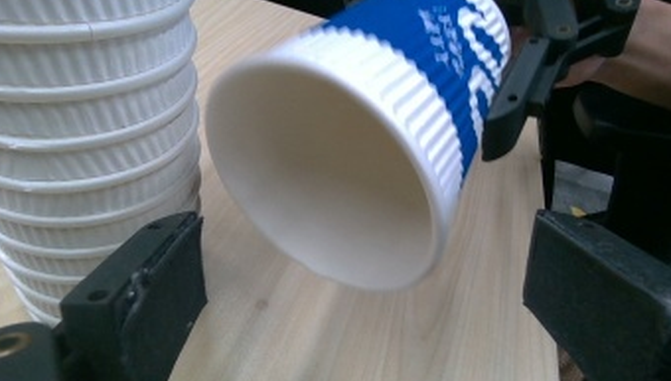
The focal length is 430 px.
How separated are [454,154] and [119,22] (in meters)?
0.09

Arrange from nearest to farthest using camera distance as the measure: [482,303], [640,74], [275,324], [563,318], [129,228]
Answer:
[563,318] < [129,228] < [275,324] < [482,303] < [640,74]

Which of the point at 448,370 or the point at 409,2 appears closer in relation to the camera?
the point at 409,2

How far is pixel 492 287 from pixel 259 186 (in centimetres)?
17.2

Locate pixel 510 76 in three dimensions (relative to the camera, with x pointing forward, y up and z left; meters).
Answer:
(0.144, 0.038, -0.057)

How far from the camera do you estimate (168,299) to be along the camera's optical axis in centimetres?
7.8

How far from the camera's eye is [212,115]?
0.384 feet

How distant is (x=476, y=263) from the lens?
26.3 cm

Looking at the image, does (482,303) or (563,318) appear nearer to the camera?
(563,318)

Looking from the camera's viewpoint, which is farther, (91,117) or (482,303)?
(482,303)

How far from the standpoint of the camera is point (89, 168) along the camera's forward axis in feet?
0.40

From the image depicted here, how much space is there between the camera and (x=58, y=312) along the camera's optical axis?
0.16 m

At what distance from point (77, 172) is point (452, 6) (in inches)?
4.73

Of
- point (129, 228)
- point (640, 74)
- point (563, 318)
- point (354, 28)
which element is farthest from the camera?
point (640, 74)

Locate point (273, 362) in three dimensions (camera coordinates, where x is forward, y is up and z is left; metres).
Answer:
(0.189, -0.077, 0.028)

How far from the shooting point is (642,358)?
0.06 m

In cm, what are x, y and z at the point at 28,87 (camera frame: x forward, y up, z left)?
(10.1, 2.5, 7.4)

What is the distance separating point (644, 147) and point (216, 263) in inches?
13.74

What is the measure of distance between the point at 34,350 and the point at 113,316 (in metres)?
0.01

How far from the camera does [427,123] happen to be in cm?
10.0

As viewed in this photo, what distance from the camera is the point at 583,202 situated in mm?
1570

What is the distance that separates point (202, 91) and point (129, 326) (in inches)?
12.25

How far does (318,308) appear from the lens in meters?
0.21
